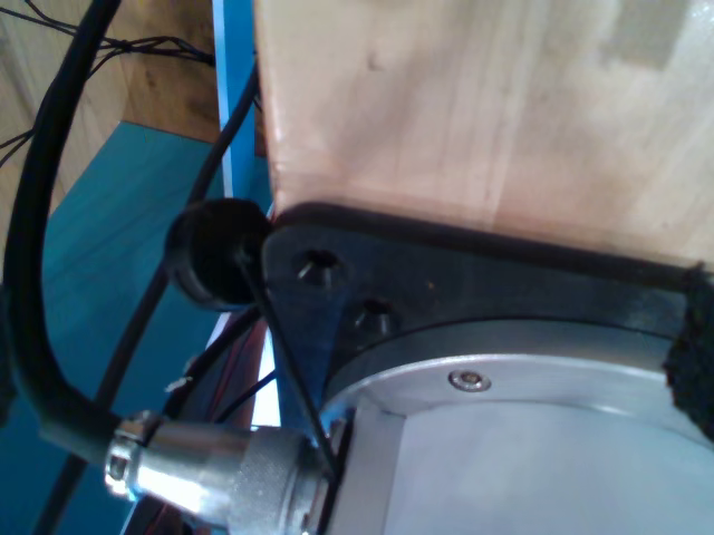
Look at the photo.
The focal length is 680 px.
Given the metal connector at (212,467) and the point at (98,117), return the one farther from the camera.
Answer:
The point at (98,117), by depth.
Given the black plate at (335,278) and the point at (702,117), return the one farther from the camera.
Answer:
The black plate at (335,278), by depth.
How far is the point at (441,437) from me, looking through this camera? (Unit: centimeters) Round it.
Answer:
14 centimeters.
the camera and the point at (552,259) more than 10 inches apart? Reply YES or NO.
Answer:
NO
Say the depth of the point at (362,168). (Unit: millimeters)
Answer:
125 millimeters.
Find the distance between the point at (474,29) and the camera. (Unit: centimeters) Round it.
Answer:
10 centimeters or so.
